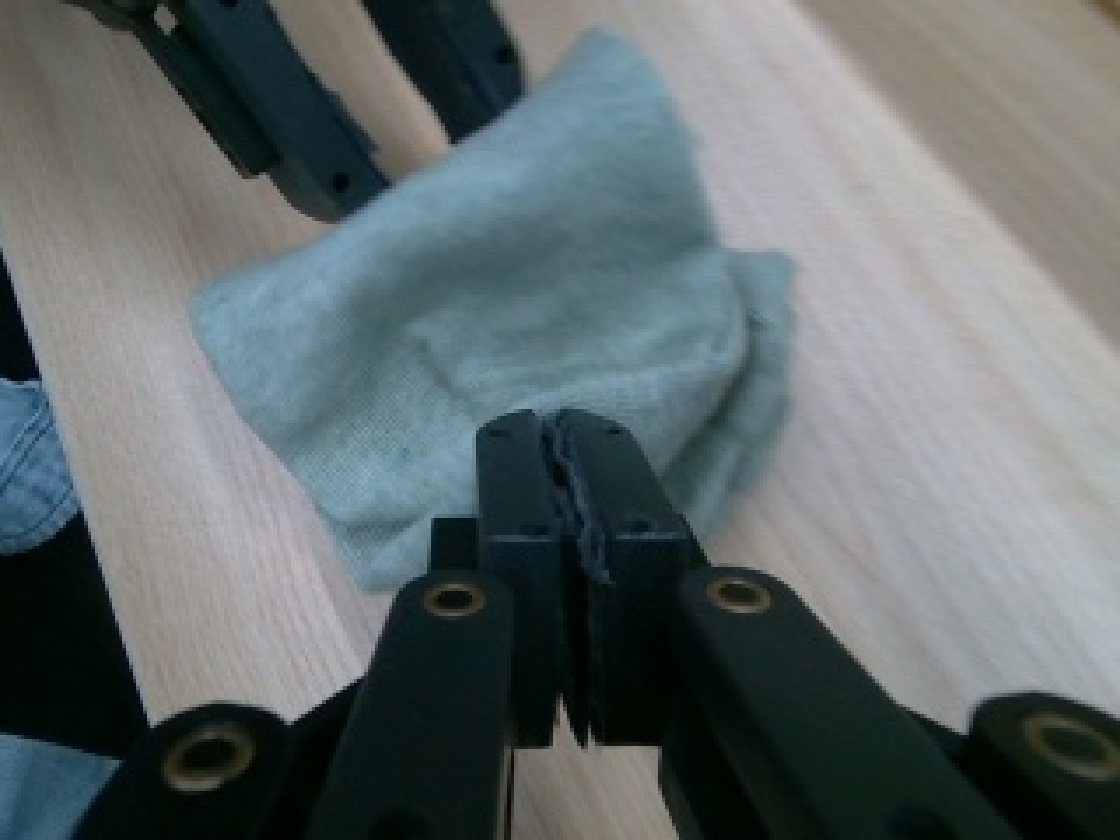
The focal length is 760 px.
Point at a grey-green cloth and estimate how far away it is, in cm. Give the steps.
Pixel: (530, 285)
Opposite edges: (313, 500), (717, 234)
Apparent size = sqrt((717 - 313)^2 + (500 - 234)^2) = 484 px
True size: about 6.5 cm
Distance = focal length * true size / apparent size = 760 * 6.5 / 484 = 10.2 cm
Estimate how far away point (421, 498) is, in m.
0.101
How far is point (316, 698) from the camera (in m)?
0.132
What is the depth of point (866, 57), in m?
0.152
